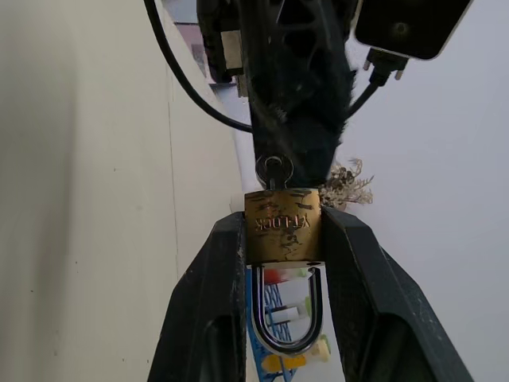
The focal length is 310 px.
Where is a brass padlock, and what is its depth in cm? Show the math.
Pixel: (282, 226)
Endpoints: (246, 227), (321, 225)
Span in pixels = sqrt((321 - 246)^2 + (227 - 225)^2) = 75 px
Real span: about 2.2 cm
Depth = focal length * real span / span in pixels = 310 * 2.2 / 75 = 9.1 cm
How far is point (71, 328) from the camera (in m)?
0.19
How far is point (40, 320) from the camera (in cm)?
17.6
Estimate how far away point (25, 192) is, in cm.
19.0
